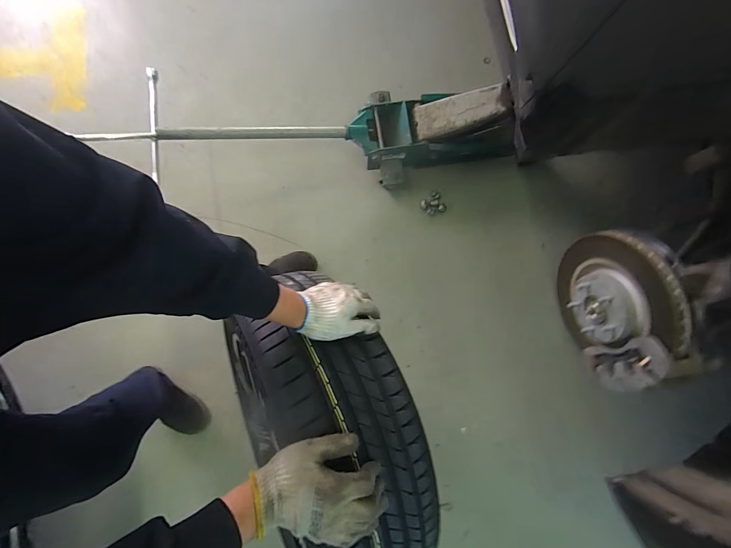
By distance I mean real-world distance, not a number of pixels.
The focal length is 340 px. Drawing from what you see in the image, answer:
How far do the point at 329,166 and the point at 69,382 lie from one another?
1.117 m

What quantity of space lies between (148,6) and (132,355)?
1.395 metres

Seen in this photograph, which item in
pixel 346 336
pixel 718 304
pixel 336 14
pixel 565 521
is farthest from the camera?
pixel 336 14

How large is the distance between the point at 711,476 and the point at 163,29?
2.267 meters

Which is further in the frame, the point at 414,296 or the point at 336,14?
the point at 336,14

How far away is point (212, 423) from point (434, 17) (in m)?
1.860

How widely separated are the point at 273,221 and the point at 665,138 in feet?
3.695

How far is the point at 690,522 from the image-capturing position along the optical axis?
632mm

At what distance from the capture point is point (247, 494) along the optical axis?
1.350 feet

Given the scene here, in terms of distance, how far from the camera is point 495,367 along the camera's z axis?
1.165m

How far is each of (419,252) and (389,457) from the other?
81.3 cm

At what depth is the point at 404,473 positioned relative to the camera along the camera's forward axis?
507mm

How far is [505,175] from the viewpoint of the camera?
4.200ft

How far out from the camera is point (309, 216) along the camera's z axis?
1.241 metres

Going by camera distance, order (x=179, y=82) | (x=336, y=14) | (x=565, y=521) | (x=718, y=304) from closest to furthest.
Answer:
(x=718, y=304) → (x=565, y=521) → (x=179, y=82) → (x=336, y=14)

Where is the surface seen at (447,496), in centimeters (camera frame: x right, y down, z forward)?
(26.1, 70.9, 109.7)

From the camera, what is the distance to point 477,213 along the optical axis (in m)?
1.253

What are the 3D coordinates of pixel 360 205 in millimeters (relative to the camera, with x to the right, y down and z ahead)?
(-17, -249, 1249)

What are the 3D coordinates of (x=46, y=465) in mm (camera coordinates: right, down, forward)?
(-533, 319, 575)

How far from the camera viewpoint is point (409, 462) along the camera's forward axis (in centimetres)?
51.0

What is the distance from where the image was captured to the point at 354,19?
1621 millimetres

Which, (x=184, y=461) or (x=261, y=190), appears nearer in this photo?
(x=184, y=461)

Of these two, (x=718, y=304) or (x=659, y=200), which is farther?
(x=659, y=200)
